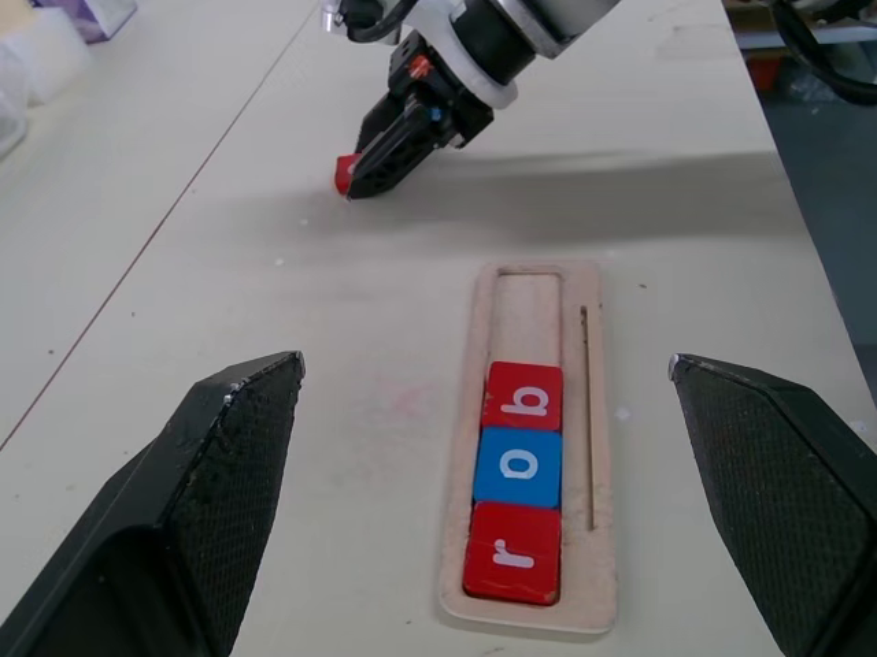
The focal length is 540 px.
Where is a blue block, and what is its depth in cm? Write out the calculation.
Location: (518, 459)
Edges: (477, 463), (560, 471)
Apparent span = √((560 − 477)² + (471 − 463)²) = 83 px
Actual span ≈ 3.1 cm
Depth = focal length × actual span / apparent span = 540 × 3.1 / 83 = 20.2 cm
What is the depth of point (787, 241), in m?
0.263
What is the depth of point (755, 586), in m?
0.077
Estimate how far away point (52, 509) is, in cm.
21.9
